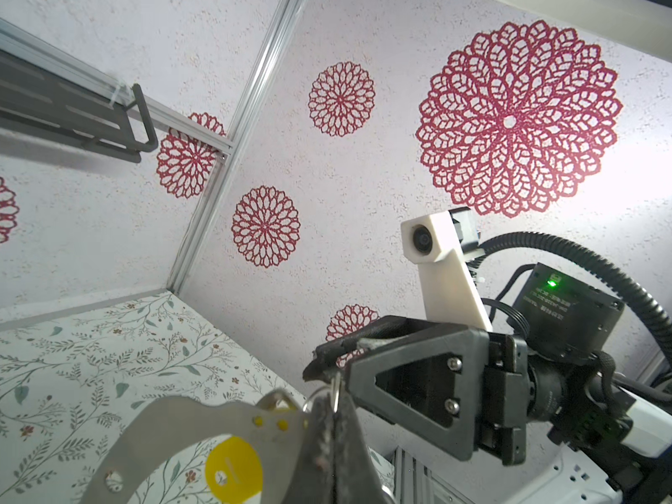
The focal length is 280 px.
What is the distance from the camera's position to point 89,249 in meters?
0.57

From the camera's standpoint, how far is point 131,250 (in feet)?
2.18

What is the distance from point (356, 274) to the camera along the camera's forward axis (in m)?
0.72

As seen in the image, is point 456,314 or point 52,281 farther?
point 52,281

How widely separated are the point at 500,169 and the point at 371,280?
0.37 m

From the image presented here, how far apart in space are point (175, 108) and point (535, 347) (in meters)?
0.71

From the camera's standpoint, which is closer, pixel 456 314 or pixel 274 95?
pixel 456 314

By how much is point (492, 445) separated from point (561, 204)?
1.990ft

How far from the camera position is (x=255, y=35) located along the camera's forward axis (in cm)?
69.0

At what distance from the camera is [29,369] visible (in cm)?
42.6

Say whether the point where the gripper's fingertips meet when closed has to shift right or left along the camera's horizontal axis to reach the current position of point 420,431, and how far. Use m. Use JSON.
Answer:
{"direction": "right", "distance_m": 0.046}

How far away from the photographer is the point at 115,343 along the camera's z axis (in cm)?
54.5

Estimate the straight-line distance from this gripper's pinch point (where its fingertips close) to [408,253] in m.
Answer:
0.15

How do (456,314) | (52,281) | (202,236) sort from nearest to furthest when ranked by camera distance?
(456,314), (52,281), (202,236)

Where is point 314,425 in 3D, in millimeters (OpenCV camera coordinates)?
(-6, 45, 79)

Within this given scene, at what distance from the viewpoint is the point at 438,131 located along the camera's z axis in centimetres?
64.3

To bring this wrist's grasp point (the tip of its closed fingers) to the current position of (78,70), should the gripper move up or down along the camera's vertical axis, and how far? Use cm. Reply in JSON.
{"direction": "up", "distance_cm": 29.7}

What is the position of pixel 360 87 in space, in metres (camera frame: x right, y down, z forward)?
(0.057, -0.375, 0.683)

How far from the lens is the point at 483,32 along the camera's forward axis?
1.986 feet

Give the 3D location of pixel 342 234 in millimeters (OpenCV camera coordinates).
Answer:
(12, -42, 720)

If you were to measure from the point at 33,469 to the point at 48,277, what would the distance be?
33.5cm

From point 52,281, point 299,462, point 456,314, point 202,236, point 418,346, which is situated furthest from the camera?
point 202,236

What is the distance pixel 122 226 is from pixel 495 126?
839 mm

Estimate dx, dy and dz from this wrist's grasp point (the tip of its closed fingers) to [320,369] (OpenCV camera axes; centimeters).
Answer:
(-0.8, 1.8, 8.1)

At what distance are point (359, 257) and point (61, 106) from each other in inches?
22.84

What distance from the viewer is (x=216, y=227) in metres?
0.81

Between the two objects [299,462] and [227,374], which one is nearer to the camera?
[299,462]
